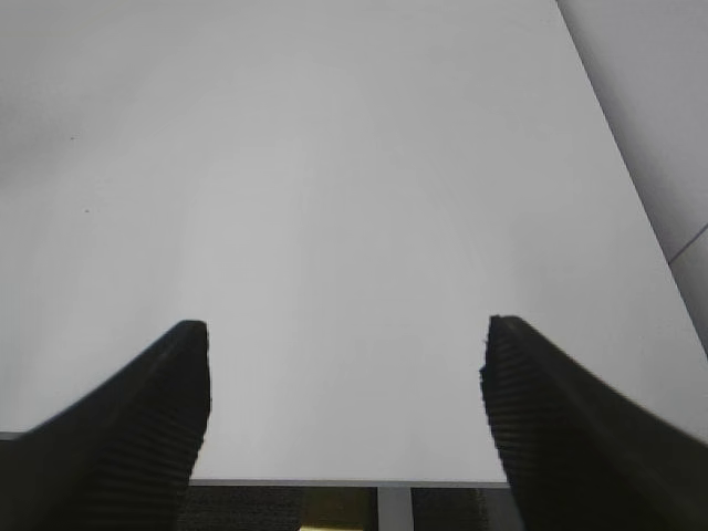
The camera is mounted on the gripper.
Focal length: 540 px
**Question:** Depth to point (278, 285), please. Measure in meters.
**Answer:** 0.398m

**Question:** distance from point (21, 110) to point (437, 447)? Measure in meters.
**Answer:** 0.435m

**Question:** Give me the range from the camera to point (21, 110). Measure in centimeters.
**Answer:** 46.9cm

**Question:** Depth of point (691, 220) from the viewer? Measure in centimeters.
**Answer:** 47.9cm

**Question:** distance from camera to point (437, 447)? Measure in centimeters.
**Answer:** 34.6cm

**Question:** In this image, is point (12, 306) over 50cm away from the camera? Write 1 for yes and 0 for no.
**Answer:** 0

